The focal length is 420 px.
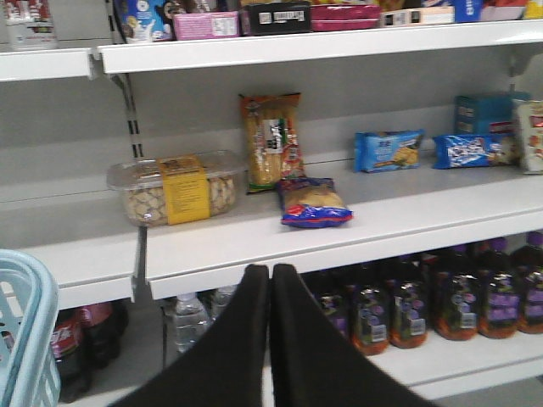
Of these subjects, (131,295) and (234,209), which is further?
(234,209)

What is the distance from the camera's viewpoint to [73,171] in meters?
0.860

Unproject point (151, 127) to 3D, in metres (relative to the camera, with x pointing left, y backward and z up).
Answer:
(0.251, -0.867, 0.127)

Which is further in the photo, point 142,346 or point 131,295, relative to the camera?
point 142,346

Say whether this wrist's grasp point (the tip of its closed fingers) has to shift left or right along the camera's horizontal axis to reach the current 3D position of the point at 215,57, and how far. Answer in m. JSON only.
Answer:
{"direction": "left", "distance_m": 0.069}

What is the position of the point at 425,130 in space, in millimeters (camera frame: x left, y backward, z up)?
(-368, -1019, 143)

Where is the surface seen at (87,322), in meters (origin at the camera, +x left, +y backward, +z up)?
(0.327, -0.744, -0.237)

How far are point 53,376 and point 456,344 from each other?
2.456ft

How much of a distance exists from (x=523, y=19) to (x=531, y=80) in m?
0.432

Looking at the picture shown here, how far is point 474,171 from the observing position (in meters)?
0.903

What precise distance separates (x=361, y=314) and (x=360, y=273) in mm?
79

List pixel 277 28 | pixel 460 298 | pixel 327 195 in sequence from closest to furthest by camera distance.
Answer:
1. pixel 277 28
2. pixel 327 195
3. pixel 460 298

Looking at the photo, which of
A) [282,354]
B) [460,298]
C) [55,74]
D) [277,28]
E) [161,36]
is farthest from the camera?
[460,298]

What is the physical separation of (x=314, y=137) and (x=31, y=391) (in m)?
0.784

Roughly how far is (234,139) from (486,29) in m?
0.514

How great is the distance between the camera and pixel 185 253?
63.3 centimetres

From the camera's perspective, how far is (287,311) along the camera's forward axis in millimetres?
89

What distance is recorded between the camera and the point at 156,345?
33.31 inches

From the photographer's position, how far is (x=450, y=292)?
2.669ft

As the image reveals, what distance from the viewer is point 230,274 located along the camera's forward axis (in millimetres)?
589

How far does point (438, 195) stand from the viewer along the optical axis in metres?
0.788

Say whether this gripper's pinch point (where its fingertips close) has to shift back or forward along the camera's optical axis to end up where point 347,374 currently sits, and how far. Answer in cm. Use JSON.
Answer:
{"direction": "back", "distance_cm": 5.3}

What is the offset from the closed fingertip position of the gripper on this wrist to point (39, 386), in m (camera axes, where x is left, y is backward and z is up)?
(0.153, -0.154, -0.099)

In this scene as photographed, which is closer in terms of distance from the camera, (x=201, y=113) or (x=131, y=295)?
(x=131, y=295)

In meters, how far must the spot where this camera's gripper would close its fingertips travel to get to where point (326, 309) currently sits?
0.692

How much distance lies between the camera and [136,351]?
837 mm

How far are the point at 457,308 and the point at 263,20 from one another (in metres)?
0.639
